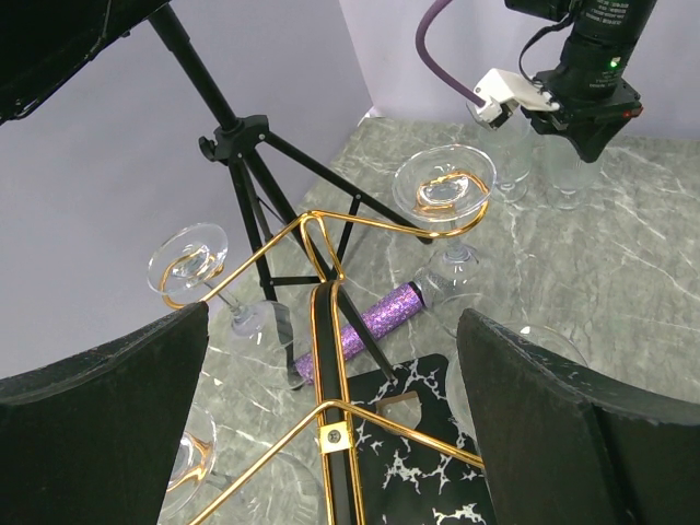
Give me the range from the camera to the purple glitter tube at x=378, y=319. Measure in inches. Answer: 21.9 in
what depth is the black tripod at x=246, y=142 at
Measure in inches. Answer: 17.2 in
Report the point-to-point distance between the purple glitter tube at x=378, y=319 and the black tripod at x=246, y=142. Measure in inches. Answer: 10.6 in
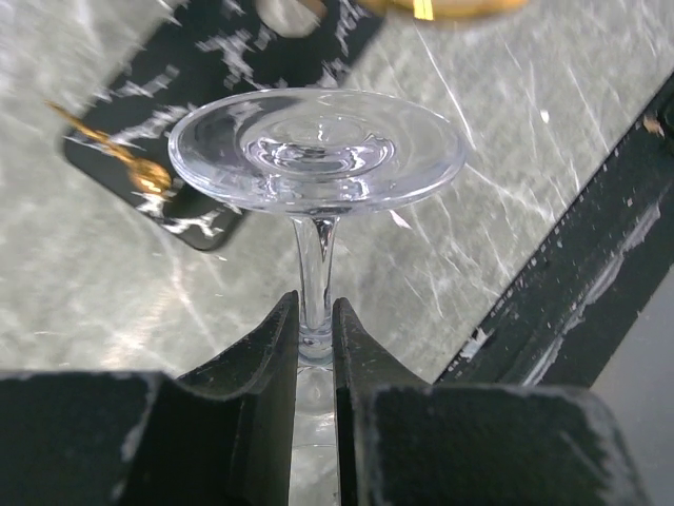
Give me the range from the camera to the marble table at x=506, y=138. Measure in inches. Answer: 15.0 in
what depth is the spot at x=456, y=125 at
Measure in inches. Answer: 14.7 in
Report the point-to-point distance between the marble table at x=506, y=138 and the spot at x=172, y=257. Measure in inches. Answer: 12.3 in
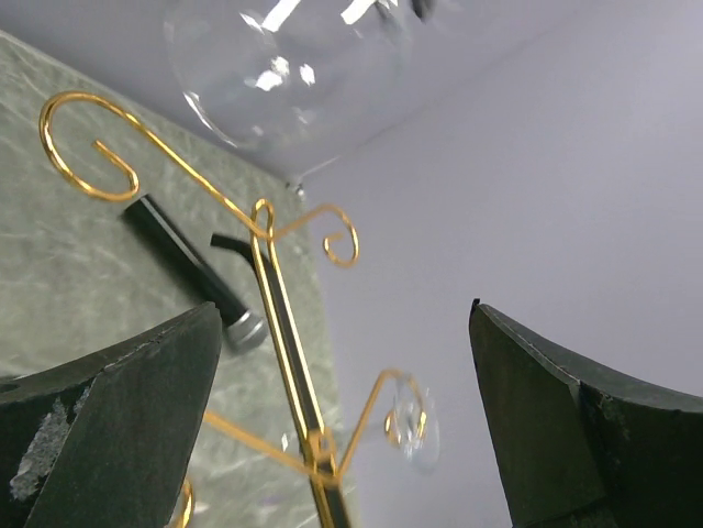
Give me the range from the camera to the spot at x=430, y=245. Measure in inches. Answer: 27.8 in
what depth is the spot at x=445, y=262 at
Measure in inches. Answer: 27.0 in
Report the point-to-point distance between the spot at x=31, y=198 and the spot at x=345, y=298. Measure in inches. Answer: 18.6 in
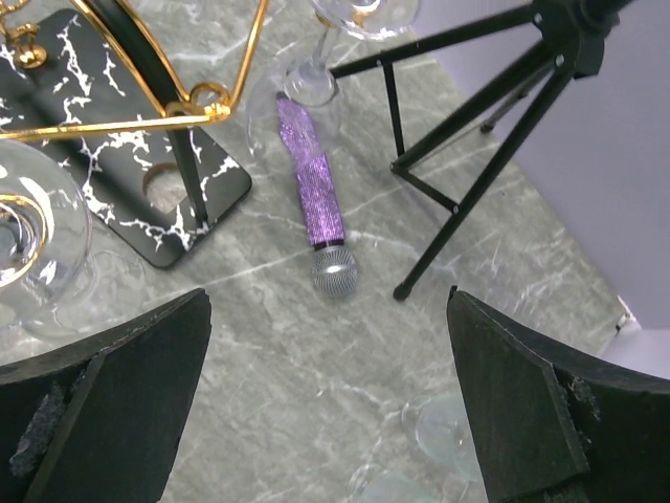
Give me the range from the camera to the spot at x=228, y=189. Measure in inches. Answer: 17.5 in
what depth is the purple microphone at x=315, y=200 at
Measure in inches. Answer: 18.0 in
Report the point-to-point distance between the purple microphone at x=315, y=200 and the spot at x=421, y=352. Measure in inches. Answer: 8.9 in
